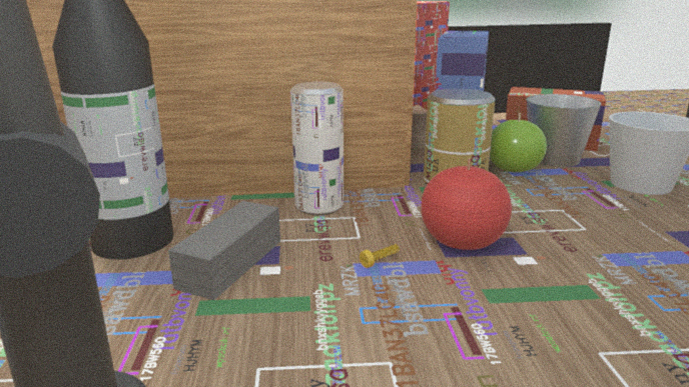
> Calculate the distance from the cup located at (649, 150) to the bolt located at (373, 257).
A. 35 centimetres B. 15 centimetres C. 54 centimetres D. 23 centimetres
A
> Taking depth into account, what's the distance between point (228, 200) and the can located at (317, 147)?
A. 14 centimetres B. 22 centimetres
A
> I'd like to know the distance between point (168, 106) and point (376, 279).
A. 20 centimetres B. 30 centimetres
B
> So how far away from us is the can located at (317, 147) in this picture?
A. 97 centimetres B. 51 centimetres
B
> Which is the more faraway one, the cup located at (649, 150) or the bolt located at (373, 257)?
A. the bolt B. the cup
B
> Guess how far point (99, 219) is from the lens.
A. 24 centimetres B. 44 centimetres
B
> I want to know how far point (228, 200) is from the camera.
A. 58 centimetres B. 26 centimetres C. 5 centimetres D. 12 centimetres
A
